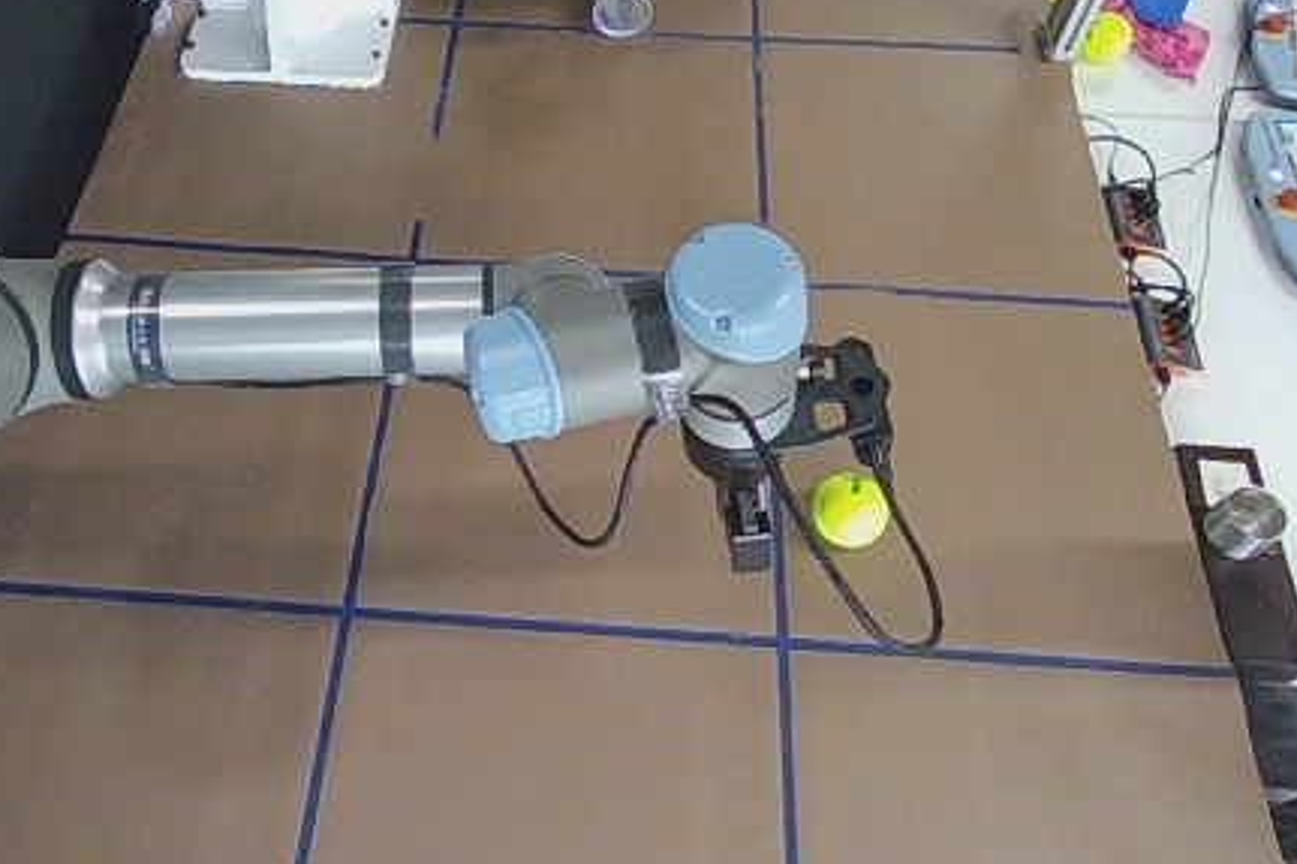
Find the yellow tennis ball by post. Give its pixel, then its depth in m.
(1108, 34), 1.544 m
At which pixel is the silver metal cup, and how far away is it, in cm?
(1241, 522), 108.0 cm
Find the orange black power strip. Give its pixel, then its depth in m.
(1166, 317), 1.286 m
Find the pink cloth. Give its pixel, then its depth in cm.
(1181, 49), 157.1 cm
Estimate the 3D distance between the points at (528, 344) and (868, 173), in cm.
83.4
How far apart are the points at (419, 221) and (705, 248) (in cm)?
72.6
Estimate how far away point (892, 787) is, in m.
0.94
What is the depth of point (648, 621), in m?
1.01
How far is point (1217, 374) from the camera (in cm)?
128.9
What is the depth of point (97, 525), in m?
1.07
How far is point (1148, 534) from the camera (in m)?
1.06
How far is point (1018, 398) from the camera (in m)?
1.15
